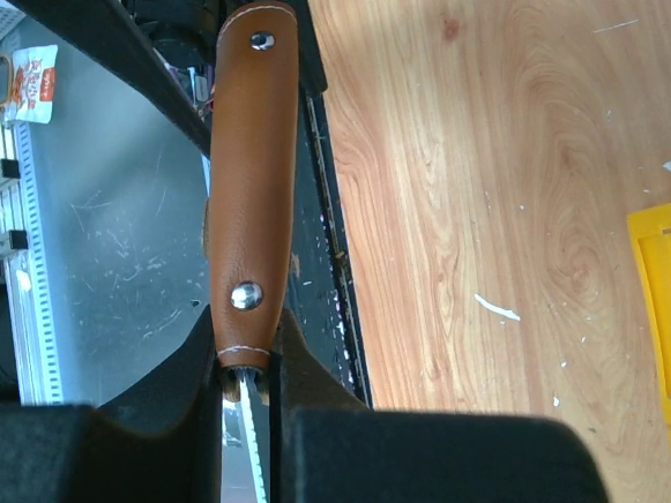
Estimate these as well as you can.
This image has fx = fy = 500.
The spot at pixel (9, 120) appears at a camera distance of 69.6 cm.
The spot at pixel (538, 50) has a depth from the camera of 35.4 cm.
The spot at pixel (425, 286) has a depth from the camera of 39.5 cm.
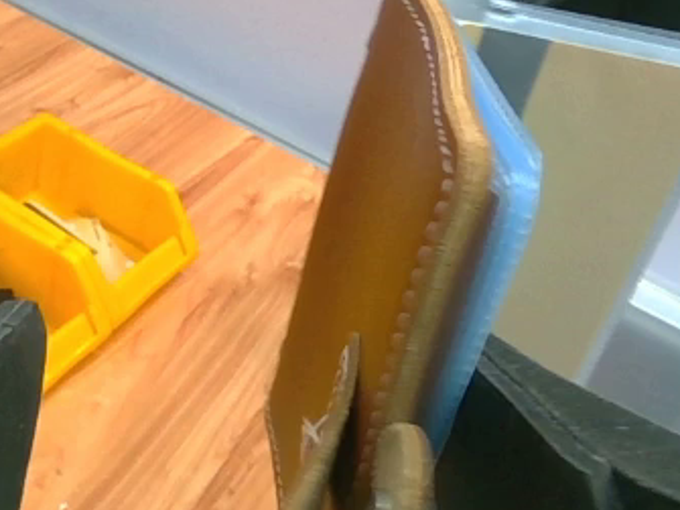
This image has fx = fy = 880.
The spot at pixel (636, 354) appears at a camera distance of 87.2 cm.
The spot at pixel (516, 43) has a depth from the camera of 15.5 cm.
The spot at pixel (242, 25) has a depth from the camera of 98.2 cm.
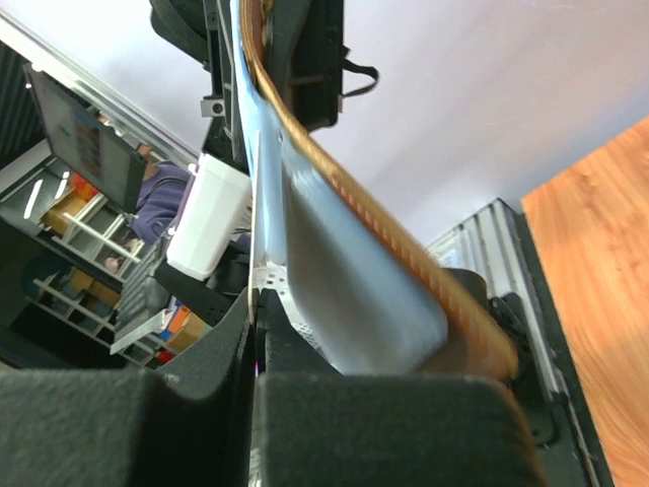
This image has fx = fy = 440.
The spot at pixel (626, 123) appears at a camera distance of 63.5 cm.
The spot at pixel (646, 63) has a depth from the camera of 58.8 cm.
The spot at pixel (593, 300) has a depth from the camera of 49.6 cm.
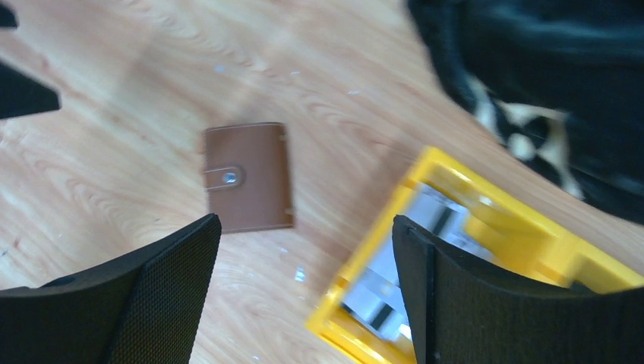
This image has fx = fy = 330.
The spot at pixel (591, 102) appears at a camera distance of 22.2 cm.
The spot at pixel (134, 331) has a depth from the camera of 8.1 cm.
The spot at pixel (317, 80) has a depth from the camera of 34.1 cm.
